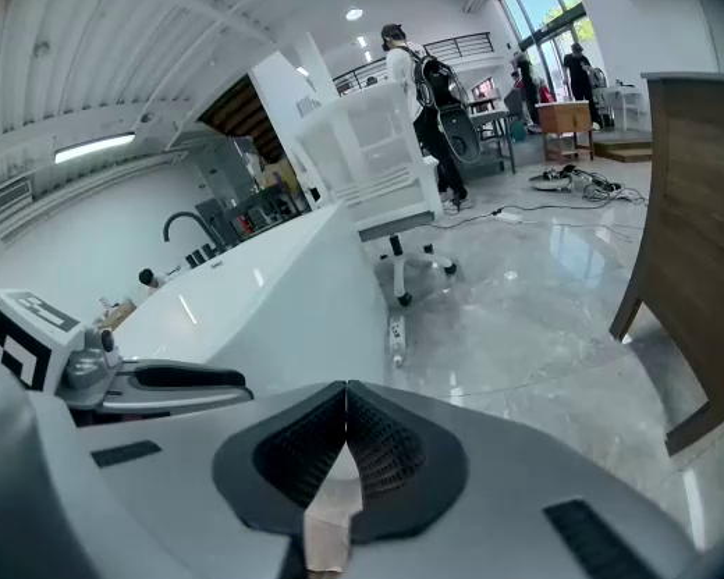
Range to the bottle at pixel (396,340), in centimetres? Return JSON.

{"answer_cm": 77.9}

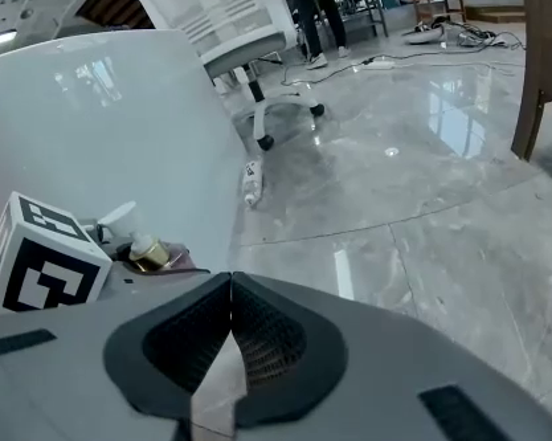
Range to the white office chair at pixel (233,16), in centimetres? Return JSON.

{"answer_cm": 46.0}

